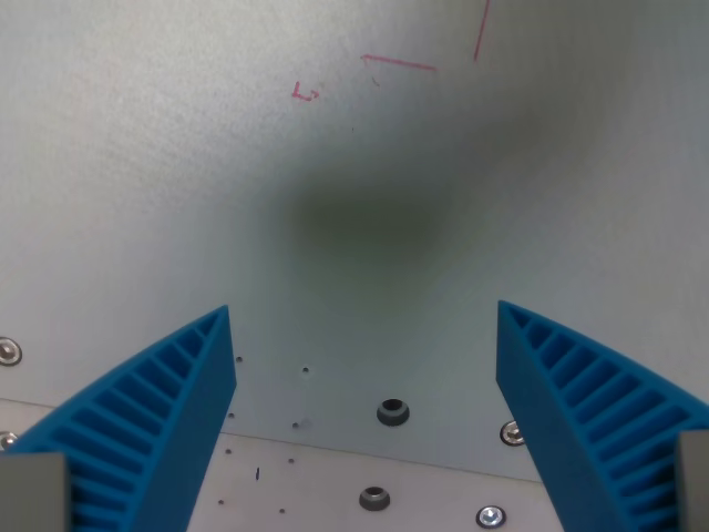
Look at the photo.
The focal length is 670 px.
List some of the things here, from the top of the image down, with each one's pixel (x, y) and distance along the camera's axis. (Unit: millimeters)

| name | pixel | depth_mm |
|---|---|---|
| silver metal screw | [10, 351] | 368 |
| black rubber grommet | [392, 412] | 380 |
| silver metal screw | [511, 435] | 384 |
| black rubber grommet | [374, 499] | 399 |

